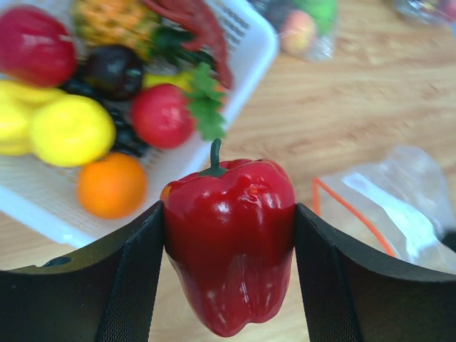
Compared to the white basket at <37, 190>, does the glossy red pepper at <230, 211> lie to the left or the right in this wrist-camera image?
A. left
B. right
B
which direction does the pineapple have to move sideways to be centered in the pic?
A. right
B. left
A
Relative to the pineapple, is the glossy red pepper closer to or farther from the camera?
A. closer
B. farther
A
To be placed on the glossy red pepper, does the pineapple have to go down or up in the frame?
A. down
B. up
A
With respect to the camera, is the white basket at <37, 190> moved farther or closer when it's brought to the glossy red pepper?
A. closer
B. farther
A
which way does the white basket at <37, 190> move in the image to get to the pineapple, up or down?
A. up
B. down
A
